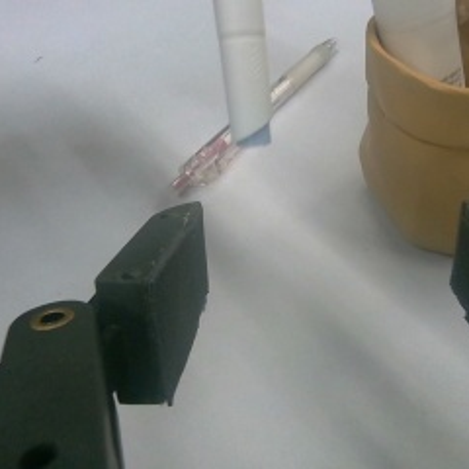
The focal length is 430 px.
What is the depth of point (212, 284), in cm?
17.2
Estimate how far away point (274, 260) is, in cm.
17.7
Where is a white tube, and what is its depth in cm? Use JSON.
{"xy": [419, 38], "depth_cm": 12.4}
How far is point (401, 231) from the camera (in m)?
0.17
